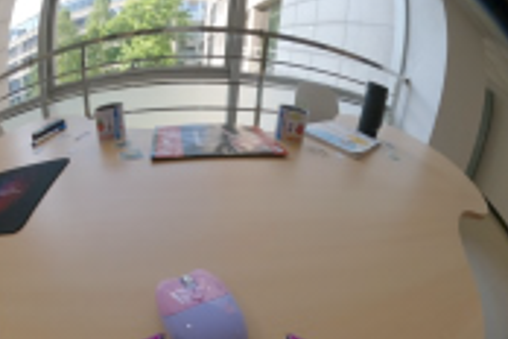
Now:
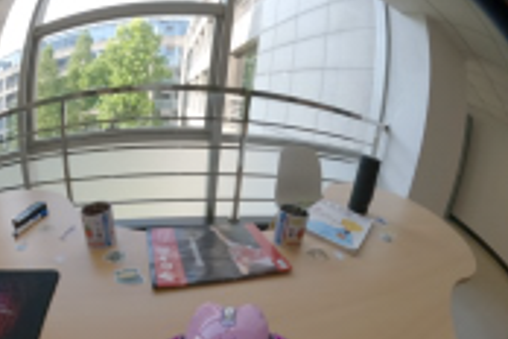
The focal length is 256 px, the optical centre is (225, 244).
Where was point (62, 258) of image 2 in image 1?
[74, 150]
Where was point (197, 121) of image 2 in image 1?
[215, 60]
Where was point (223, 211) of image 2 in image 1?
hidden
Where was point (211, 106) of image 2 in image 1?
[229, 47]
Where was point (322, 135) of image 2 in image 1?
[342, 80]
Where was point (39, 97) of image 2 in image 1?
[59, 47]
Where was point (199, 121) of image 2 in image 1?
[218, 60]
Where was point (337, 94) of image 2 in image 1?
[357, 45]
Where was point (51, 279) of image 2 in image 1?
[61, 163]
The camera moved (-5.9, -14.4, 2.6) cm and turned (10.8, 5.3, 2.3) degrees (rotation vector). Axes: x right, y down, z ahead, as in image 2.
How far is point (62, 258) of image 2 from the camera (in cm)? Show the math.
In image 1: (74, 150)
Lens distortion: too large to triangulate
Estimated depth ≈ 47.2 cm
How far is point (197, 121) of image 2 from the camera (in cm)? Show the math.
In image 1: (215, 60)
Lens distortion: too large to triangulate
Estimated depth ≈ 168.3 cm
